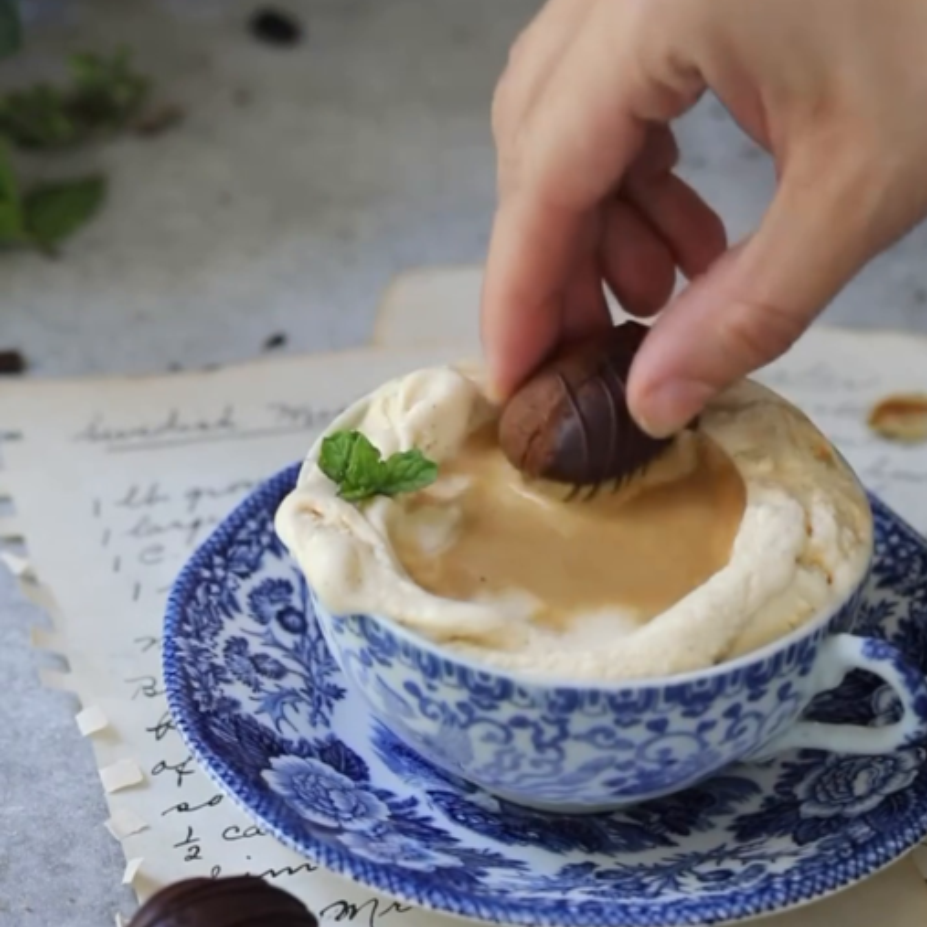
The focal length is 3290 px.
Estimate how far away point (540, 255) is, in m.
0.605
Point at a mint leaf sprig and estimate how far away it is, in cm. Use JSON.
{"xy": [372, 467], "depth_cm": 57.9}
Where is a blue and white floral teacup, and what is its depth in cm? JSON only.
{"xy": [618, 717], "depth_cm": 55.4}
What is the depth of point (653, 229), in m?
0.647
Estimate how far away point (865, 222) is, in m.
0.565
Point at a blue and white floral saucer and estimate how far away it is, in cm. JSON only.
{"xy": [547, 856], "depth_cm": 58.1}
